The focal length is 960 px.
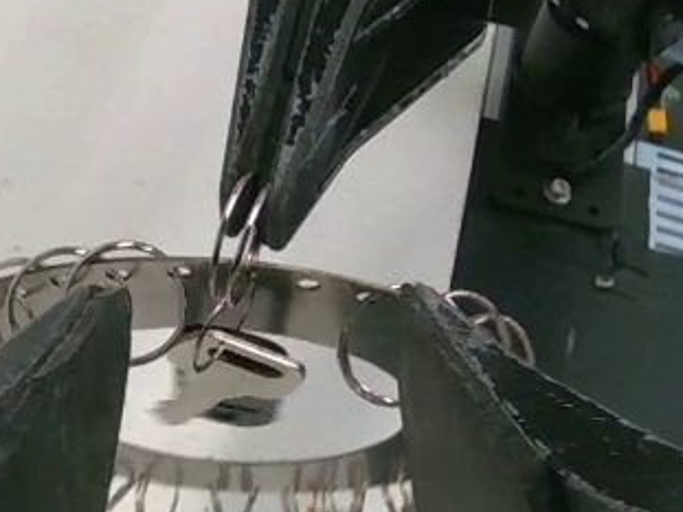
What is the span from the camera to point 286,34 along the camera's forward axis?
0.142 metres

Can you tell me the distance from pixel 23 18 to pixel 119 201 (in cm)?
13.1

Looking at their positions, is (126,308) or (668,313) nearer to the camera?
(126,308)

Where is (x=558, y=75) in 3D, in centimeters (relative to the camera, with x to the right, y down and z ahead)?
(11.2, -9.4, 50.0)

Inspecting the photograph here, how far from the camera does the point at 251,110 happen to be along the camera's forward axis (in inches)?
5.85

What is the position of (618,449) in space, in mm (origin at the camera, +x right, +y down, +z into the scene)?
(24, 17, 87)

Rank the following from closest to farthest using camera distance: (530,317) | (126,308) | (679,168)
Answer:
(126,308), (530,317), (679,168)

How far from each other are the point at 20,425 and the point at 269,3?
3.01 inches

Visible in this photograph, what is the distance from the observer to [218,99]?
0.494m

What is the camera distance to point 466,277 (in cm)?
47.6

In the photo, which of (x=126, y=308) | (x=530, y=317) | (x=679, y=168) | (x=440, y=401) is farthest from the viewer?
(x=679, y=168)

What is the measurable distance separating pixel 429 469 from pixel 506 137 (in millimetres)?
404

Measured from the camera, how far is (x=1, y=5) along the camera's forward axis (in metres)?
0.504

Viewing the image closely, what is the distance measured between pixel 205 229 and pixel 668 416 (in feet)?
0.765

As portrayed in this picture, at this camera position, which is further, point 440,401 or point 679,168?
point 679,168

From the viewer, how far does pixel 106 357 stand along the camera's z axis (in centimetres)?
13.4

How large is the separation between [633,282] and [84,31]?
12.43 inches

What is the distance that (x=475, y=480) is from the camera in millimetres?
100

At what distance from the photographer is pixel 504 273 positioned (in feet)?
1.578

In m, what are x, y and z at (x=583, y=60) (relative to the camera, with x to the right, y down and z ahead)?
(0.122, -0.100, 0.489)

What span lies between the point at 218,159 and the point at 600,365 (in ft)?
0.687

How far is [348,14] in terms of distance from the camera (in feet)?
0.473

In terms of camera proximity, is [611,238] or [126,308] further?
[611,238]
